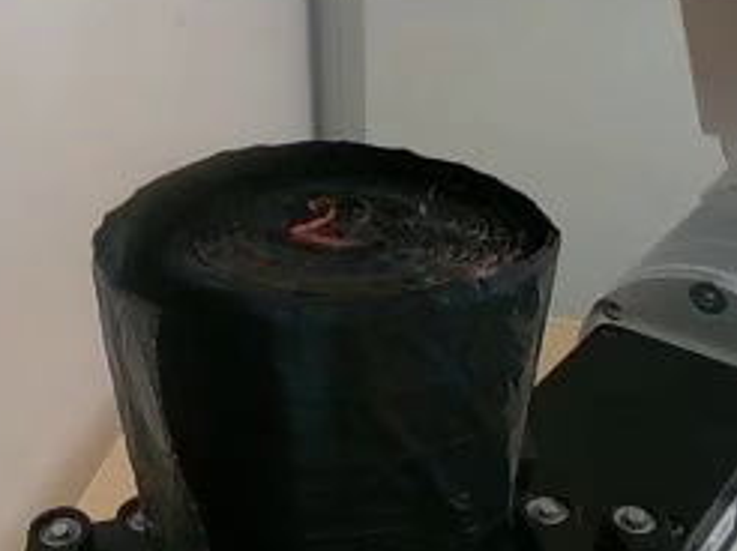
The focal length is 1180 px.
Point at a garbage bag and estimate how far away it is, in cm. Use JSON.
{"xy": [334, 402], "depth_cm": 11.9}
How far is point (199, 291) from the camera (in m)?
0.115
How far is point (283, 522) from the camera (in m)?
0.127
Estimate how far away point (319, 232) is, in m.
0.131
